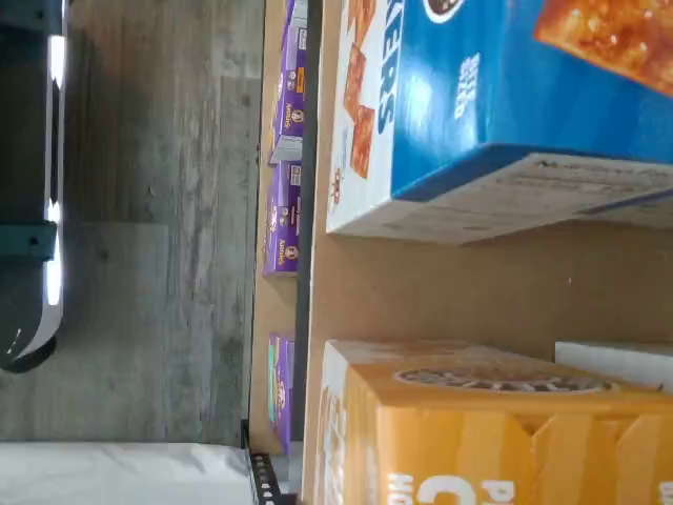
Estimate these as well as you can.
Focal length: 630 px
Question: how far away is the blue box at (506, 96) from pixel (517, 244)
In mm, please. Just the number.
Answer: 238

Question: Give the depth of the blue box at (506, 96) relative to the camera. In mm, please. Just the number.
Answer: 127

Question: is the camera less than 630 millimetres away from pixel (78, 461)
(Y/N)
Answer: N

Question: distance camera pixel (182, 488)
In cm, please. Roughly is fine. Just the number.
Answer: 93

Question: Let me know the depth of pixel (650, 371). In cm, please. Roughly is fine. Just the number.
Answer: 27

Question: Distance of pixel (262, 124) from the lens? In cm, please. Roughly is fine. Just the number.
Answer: 100

